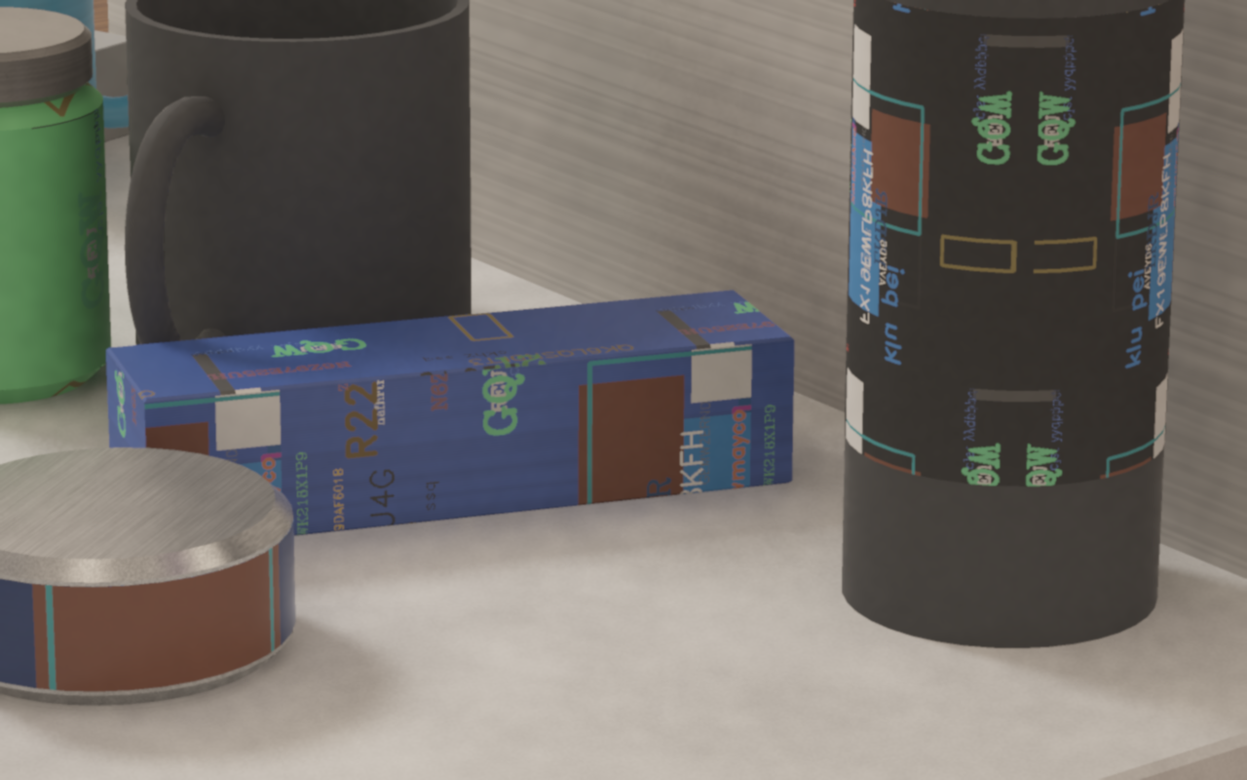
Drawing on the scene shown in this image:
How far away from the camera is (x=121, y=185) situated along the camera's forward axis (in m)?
1.395

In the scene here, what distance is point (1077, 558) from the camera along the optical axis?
1.009m

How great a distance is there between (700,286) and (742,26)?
3.15 inches

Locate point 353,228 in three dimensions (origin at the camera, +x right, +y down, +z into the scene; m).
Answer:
(-0.070, -0.042, 1.131)

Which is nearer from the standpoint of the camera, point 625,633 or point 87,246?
point 625,633

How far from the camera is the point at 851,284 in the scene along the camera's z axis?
1.018 metres

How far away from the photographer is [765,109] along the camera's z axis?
118.4cm

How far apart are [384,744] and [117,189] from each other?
0.470 metres

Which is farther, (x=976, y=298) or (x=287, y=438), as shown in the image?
(x=287, y=438)

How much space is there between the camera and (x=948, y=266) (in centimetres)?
98.8

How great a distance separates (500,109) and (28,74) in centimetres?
18.3

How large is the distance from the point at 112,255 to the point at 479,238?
0.367 ft

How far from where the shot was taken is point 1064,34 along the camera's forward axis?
96.8cm

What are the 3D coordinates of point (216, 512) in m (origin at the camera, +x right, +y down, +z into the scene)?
(-0.093, 0.028, 0.996)

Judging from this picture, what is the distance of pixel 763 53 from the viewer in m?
1.180

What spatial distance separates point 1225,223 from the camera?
104.1 centimetres

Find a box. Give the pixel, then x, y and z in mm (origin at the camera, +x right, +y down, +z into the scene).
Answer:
(476,408), at (-37, 5, 1088)
